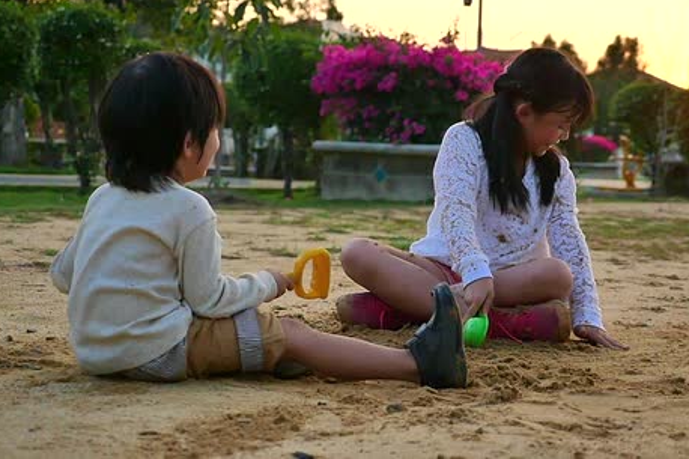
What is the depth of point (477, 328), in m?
3.605
